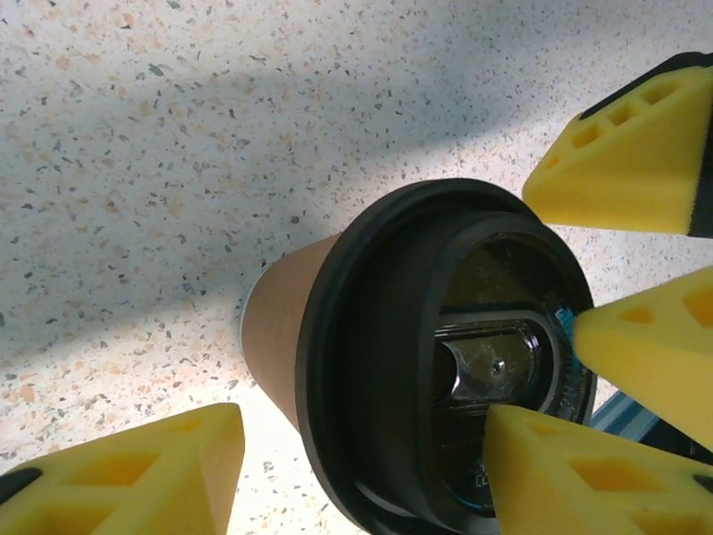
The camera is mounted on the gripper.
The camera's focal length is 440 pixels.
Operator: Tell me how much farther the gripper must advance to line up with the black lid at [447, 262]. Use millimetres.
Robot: About 6 millimetres.
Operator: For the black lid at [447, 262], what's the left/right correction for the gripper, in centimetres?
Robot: Best guess: 1.6 centimetres to the right.
